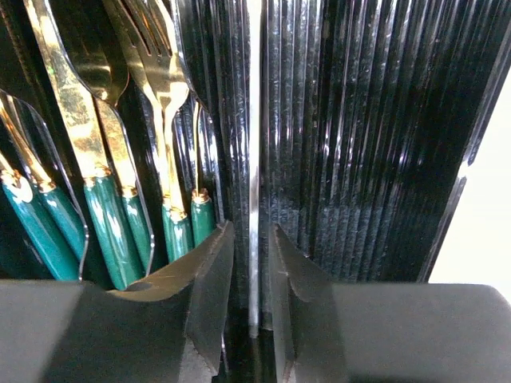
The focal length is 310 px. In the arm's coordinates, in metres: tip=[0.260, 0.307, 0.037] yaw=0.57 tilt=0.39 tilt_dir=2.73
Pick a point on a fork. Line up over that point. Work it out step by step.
Fork: pixel (142, 23)
Going straight down, the gripper lands at: (258, 210)
Offset right in the picture ≈ -0.042 m
Offset up in the picture ≈ 0.086 m
Picture right, in the arm's axes = (cos(yaw), sin(yaw)) = (cos(0.57), sin(0.57)) = (0.842, 0.540)
Picture up, in the arm's axes = (-sin(yaw), cos(yaw)) = (-0.540, 0.842)
Move = offset right × picture right + offset up × picture up = -0.042 × (0.842, 0.540) + 0.086 × (-0.540, 0.842) = (-0.082, 0.050) m
Goal = tip + move = (0.260, 0.307) + (-0.082, 0.050) = (0.178, 0.357) m
Distance to move = √((-0.082)² + 0.050²) = 0.096 m
Already lined up (within 0.02 m)? 0.096 ≥ 0.02, so no
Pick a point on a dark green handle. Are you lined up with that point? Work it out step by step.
Dark green handle: pixel (104, 199)
Going straight down, the gripper lands at: (258, 210)
Offset right in the picture ≈ -0.083 m
Offset up in the picture ≈ 0.002 m
Picture right, in the arm's axes = (cos(yaw), sin(yaw)) = (cos(0.57), sin(0.57)) = (0.842, 0.540)
Picture up, in the arm's axes = (-sin(yaw), cos(yaw)) = (-0.540, 0.842)
Move = offset right × picture right + offset up × picture up = -0.083 × (0.842, 0.540) + 0.002 × (-0.540, 0.842) = (-0.071, -0.043) m
Goal = tip + move = (0.260, 0.307) + (-0.071, -0.043) = (0.189, 0.264) m
Distance to move = √((-0.071)² + (-0.043)²) = 0.083 m
Lined up (within 0.02 m)? 0.083 ≥ 0.02, so no
